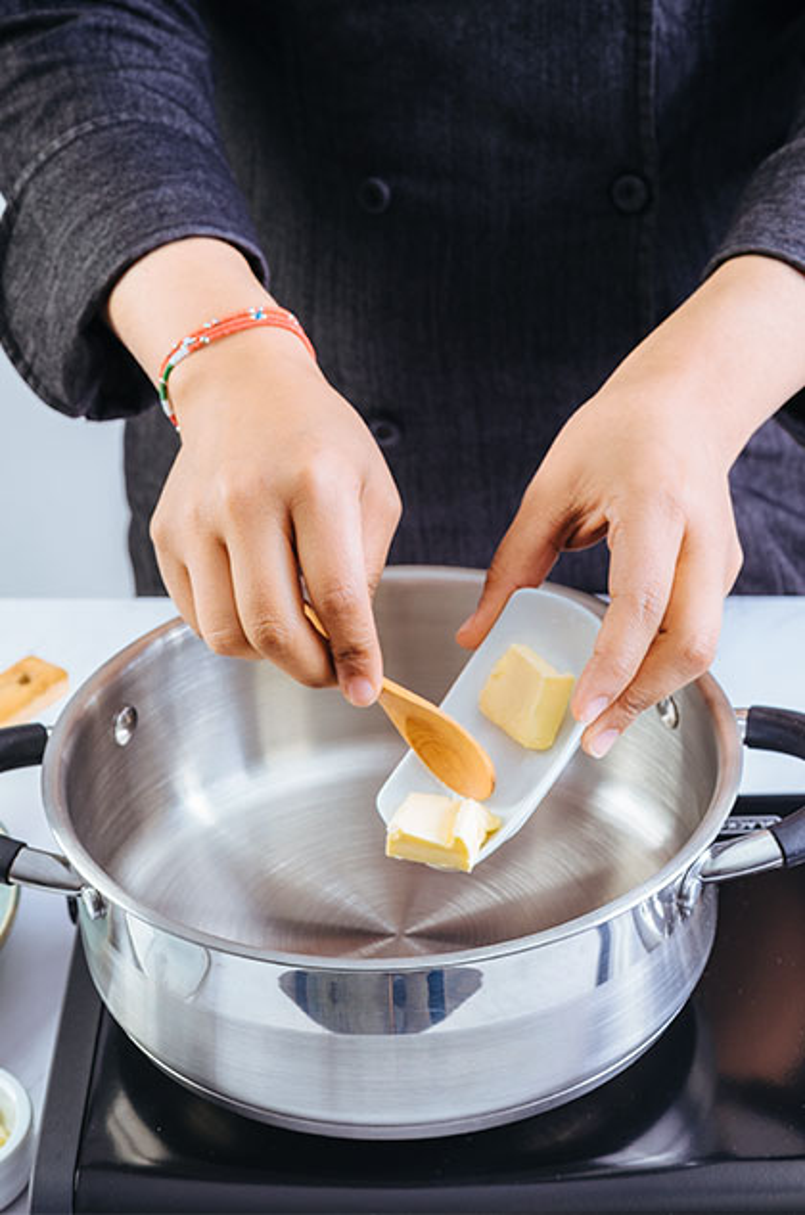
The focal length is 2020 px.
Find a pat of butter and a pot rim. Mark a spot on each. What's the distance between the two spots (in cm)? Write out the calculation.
Pat of butter: at (439, 830), depth ~ 77.5 cm
Pot rim: at (405, 962), depth ~ 64.5 cm
Offset across the image ~ 3.1 cm
Depth offset = 77.5 - 64.5 = 13.0 cm
Total distance = sqrt(offset across the image**2 + depth offset**2) = sqrt(3.1**2 + 13.0**2) = 13.4 cm
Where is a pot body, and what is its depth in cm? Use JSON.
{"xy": [355, 926], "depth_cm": 80.3}
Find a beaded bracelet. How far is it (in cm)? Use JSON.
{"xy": [225, 332], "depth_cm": 77.5}
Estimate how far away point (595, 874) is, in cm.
82.8
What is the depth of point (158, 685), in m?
0.847
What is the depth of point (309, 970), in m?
0.650
